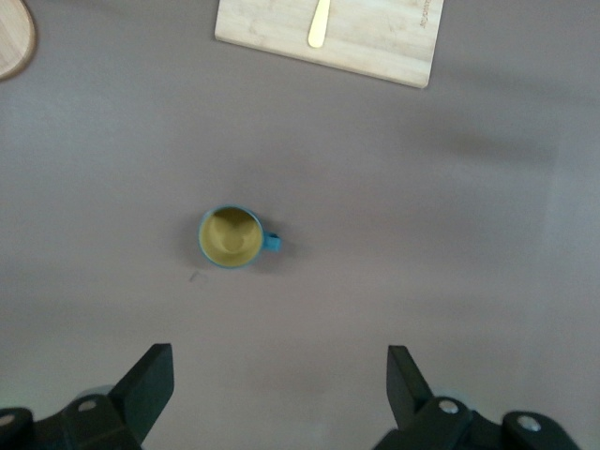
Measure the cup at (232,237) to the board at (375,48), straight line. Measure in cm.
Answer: Around 36.0 cm.
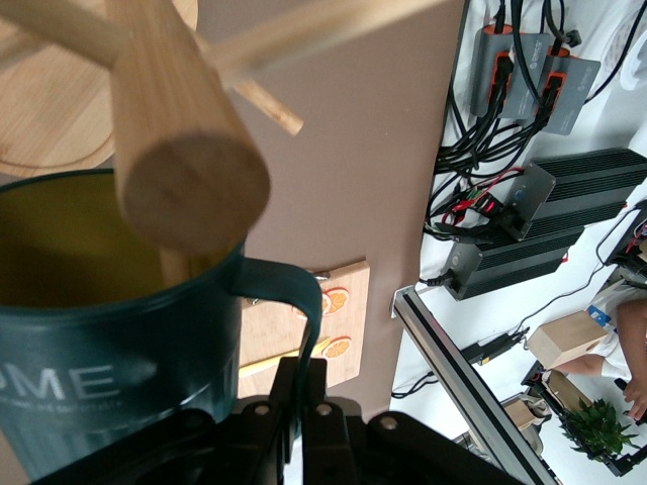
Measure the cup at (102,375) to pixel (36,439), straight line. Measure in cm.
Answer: Around 3.4 cm.
